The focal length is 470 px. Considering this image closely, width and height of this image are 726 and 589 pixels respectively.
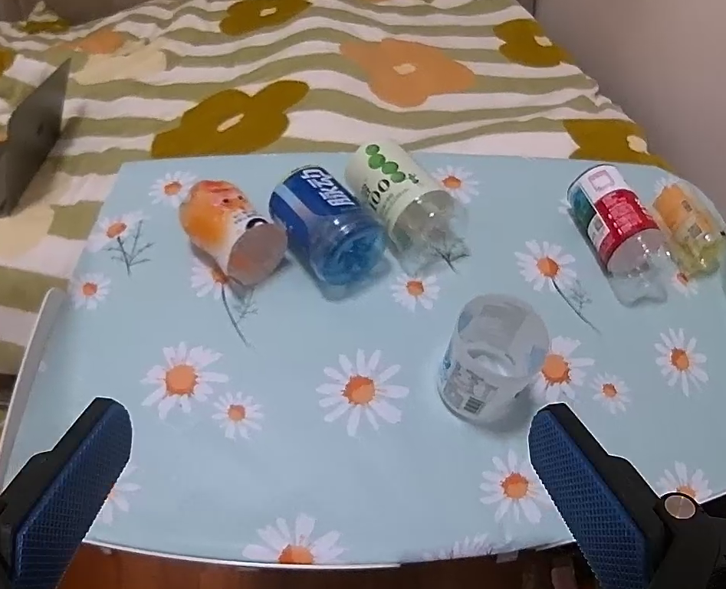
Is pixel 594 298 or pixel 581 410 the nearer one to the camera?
pixel 581 410

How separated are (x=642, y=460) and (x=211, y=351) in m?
0.347

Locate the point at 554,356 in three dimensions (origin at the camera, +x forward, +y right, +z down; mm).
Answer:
(360, 155, 51)

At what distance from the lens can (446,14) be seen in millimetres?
1150

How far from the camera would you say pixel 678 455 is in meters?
0.305

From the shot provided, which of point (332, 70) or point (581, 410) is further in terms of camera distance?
point (332, 70)

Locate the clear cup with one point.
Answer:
[491,358]

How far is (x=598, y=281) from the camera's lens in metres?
0.406

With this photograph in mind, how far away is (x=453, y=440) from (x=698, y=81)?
0.975 metres

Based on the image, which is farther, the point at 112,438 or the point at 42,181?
the point at 42,181

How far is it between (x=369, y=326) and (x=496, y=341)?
0.347 feet

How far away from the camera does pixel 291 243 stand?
0.383m

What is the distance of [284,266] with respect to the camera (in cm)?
40.1

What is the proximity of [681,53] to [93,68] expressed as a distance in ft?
4.528

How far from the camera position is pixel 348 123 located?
78.5 cm

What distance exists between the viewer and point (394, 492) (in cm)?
29.5

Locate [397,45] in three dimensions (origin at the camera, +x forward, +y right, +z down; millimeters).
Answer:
(1002, 88, -582)

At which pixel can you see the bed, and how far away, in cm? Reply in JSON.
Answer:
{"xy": [260, 69], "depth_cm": 90.8}

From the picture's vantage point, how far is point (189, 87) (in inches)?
35.93
